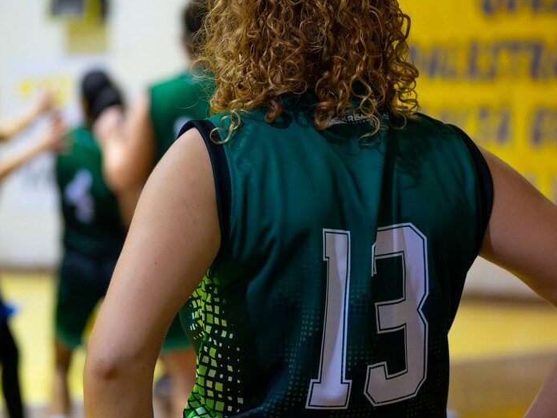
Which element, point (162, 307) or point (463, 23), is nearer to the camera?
point (162, 307)

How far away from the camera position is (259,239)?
2.04 m

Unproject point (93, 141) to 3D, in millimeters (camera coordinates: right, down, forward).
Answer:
(-792, -288, 8307)

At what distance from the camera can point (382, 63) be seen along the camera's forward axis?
2278 millimetres

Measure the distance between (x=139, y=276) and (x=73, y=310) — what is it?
238 inches

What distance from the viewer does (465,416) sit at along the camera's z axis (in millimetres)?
9169

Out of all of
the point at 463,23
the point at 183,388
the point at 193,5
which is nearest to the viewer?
the point at 193,5

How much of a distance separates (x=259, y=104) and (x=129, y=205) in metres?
3.86

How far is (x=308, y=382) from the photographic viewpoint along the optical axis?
2109 millimetres

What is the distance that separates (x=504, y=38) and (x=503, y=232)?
46.1ft

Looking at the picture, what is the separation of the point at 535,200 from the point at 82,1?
17.5m

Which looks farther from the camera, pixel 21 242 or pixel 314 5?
pixel 21 242

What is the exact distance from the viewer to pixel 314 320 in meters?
2.09

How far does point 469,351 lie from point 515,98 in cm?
419

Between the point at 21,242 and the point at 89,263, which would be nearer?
the point at 89,263

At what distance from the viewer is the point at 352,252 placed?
2.09 meters

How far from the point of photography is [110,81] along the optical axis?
8.40m

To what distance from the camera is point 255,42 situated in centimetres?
221

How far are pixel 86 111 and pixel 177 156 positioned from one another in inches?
248

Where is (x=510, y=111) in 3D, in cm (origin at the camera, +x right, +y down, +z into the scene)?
(194, -81, 1619)

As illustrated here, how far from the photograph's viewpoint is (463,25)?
16372mm

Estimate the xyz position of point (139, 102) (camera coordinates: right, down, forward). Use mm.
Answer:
(-404, -309, 5626)

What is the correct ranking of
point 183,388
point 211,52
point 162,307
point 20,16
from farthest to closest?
point 20,16
point 183,388
point 211,52
point 162,307
